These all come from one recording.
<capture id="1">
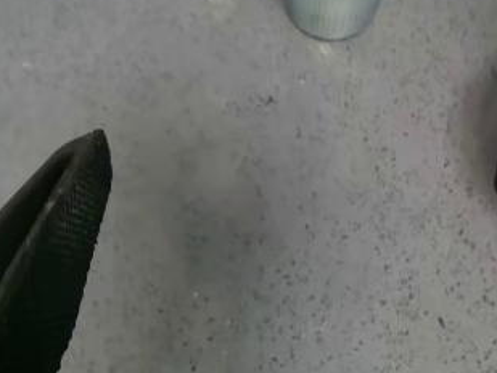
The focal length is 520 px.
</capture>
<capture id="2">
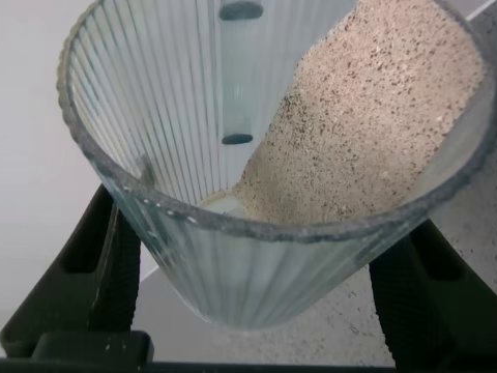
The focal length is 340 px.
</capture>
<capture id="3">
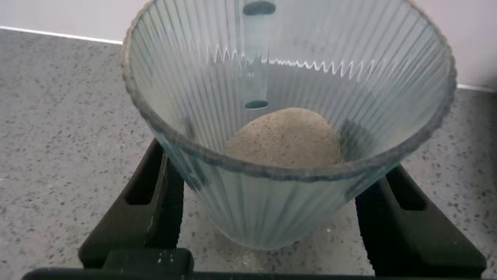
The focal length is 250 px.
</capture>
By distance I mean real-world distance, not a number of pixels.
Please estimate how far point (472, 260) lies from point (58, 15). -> 16.5 inches
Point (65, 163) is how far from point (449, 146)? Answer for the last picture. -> 13.2 inches
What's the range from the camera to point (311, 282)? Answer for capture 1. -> 13.2 inches
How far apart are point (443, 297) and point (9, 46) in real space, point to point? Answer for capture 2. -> 15.7 inches
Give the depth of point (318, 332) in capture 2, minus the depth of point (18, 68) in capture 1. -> -2.4 inches
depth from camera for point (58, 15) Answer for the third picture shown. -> 12.1 inches
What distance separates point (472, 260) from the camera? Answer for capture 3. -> 2.5 inches
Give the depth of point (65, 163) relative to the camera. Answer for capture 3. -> 8.9 inches
